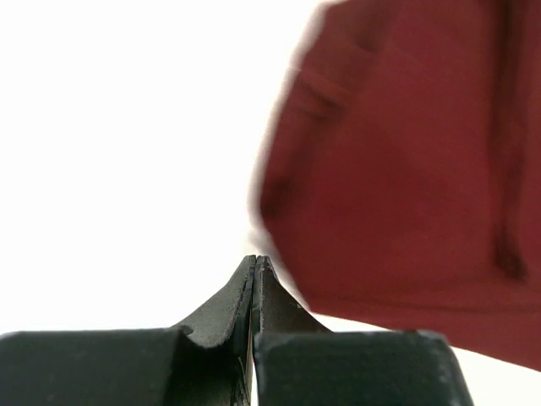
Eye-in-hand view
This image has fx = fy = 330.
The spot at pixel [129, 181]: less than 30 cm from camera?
Yes
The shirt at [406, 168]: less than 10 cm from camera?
No
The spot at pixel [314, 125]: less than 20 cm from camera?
Yes
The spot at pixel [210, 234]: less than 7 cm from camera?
No
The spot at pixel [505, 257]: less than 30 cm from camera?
Yes
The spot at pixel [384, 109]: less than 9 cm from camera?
No
